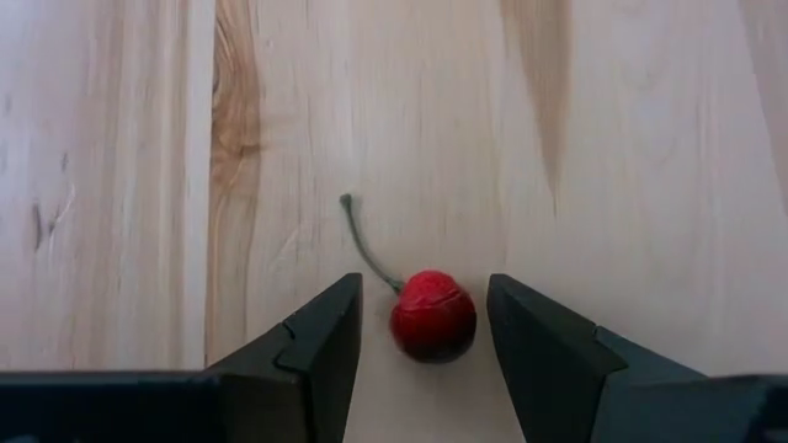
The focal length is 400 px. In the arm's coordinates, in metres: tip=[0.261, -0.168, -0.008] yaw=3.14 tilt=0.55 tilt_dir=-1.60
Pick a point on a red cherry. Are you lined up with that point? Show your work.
Red cherry: at (434, 316)
Going straight down, the gripper lands at: (434, 295)
Error right in the picture ≈ -0.001 m
Error up in the picture ≈ -0.005 m
Picture right, in the arm's axes = (cos(yaw), sin(yaw)) = (cos(3.14), sin(3.14)) = (-1.000, 0.002)
Picture up, in the arm's axes = (-sin(yaw), cos(yaw)) = (-0.002, -1.000)
Move = error right · picture right + error up · picture up = -0.001 · (-1.000, 0.002) + (-0.005) · (-0.002, -1.000) = (0.001, 0.005) m
Target = tip + move = (0.261, -0.168) + (0.001, 0.005) = (0.262, -0.163) m
Length of the move = √(0.001² + 0.005²) = 0.005 m
Lined up (within 0.02 m)? 0.005 < 0.02, so yes
